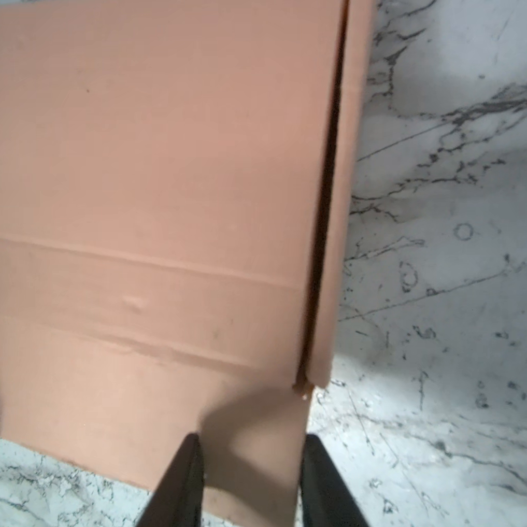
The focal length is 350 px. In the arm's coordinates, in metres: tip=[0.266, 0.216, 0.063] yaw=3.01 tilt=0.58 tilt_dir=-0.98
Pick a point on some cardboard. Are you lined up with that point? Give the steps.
Cardboard: at (128, 304)
Going straight down, the gripper lands at: (257, 458)
Gap right in the picture ≈ -0.038 m
Gap up in the picture ≈ 0.038 m
Picture right, in the arm's axes = (cos(yaw), sin(yaw)) = (cos(3.01), sin(3.01)) = (-0.991, 0.131)
Picture up, in the arm's axes = (-sin(yaw), cos(yaw)) = (-0.131, -0.991)
Move = gap right * picture right + gap up * picture up = -0.038 * (-0.991, 0.131) + 0.038 * (-0.131, -0.991) = (0.033, -0.043) m
Target = tip + move = (0.266, 0.216) + (0.033, -0.043) = (0.299, 0.173) m
Length of the move = sqrt(0.033^2 + (-0.043)^2) = 0.054 m
Lined up (within 0.02 m)? 0.054 >= 0.02, so no
